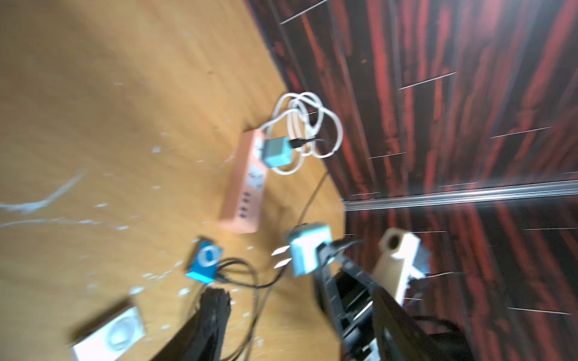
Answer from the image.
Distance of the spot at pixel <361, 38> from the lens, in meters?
0.424 meters
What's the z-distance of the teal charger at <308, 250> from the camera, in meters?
0.193 meters
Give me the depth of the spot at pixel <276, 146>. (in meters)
0.333 meters
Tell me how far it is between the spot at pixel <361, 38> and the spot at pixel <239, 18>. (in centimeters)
24.7 centimeters
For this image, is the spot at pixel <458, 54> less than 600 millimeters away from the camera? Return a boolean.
True
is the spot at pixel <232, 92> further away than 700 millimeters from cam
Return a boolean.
False
